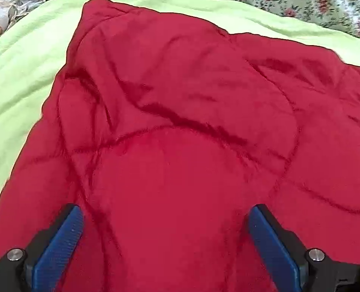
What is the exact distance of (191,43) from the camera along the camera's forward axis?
0.17m

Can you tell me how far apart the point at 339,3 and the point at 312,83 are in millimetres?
419

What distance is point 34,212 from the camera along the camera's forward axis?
10.4cm

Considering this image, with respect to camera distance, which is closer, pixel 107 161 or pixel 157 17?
pixel 107 161

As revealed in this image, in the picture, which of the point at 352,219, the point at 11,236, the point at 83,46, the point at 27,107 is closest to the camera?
the point at 11,236

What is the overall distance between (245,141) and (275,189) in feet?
0.12

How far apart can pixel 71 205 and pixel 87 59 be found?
0.11m

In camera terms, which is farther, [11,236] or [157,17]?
[157,17]

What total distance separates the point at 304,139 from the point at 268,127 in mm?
31

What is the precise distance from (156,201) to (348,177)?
134mm

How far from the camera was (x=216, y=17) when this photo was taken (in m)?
0.37

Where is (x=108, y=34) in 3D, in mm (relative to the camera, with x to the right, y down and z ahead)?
(-56, -88, 161)

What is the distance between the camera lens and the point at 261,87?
173 millimetres

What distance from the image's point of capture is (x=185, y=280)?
3.87 inches

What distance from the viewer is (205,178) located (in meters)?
0.13

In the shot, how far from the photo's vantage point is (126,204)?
115 millimetres

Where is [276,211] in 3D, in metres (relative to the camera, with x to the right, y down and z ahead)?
(0.054, 0.037, 0.119)

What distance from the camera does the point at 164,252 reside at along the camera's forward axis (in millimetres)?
104

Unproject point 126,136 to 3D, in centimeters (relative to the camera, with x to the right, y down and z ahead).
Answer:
(-3.3, -0.6, 14.2)

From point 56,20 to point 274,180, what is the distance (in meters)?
0.42

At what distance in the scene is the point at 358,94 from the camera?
0.19 m

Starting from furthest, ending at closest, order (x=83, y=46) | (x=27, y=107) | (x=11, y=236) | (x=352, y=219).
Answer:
(x=27, y=107) → (x=83, y=46) → (x=352, y=219) → (x=11, y=236)
